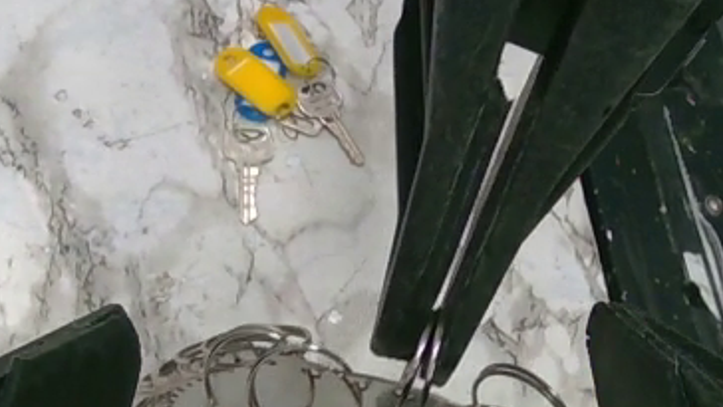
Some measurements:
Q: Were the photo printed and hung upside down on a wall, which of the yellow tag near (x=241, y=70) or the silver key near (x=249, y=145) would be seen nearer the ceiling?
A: The silver key
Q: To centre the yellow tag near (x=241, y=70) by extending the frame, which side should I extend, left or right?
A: Left
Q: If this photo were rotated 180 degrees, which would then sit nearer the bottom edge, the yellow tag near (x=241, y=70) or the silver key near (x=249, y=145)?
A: The yellow tag
